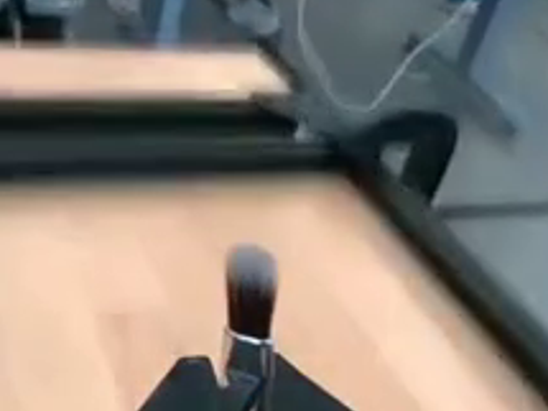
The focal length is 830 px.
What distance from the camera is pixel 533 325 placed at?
45.0cm

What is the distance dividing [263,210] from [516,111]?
2.64 m

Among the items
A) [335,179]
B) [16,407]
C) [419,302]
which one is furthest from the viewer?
[335,179]

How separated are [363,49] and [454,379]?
259.2 cm

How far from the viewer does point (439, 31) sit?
3170 millimetres

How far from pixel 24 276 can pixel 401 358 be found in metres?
0.19

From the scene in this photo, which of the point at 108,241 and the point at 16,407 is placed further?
the point at 108,241

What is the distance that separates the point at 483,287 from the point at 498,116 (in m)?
2.49

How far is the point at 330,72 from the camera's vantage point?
2691mm

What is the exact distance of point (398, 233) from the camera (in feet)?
1.70

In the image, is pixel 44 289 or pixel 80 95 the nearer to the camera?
pixel 44 289

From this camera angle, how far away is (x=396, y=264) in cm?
49.1

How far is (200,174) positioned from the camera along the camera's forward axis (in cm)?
51.7

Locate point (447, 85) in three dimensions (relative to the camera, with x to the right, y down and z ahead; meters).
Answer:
(0.564, -0.397, 2.929)

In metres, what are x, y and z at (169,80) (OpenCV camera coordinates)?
(-0.076, -0.088, 0.594)

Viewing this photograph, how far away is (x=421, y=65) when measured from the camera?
3.00 metres

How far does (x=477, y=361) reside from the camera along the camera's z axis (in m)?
0.44
